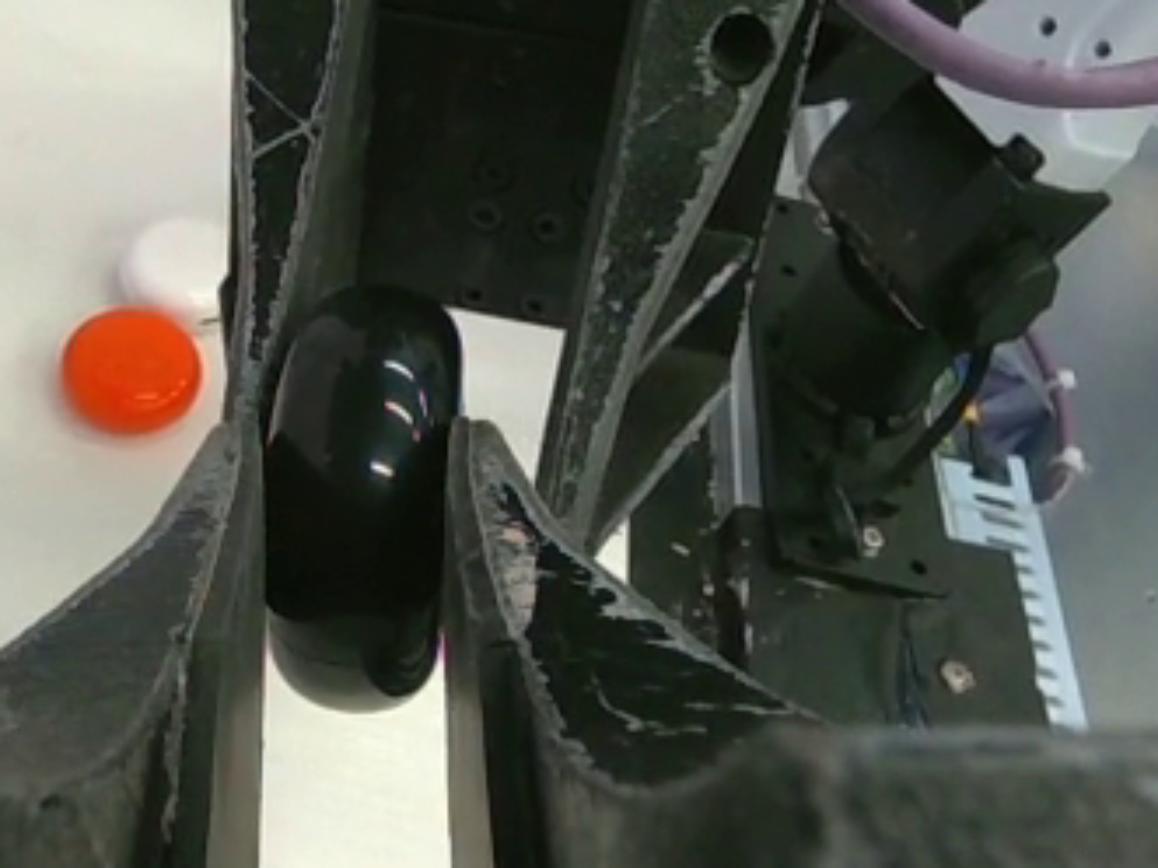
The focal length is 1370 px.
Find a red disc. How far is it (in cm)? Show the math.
Position in the image: (127, 362)
Opposite edges: (64, 371), (201, 371)
Size in pixels = 201 - 64 = 137 px
Actual size: about 4.6 cm
Depth = focal length * actual size / size in pixels = 1370 * 4.6 / 137 = 46.0 cm
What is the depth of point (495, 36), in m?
0.20
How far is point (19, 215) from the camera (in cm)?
53.0
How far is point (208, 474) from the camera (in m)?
0.12
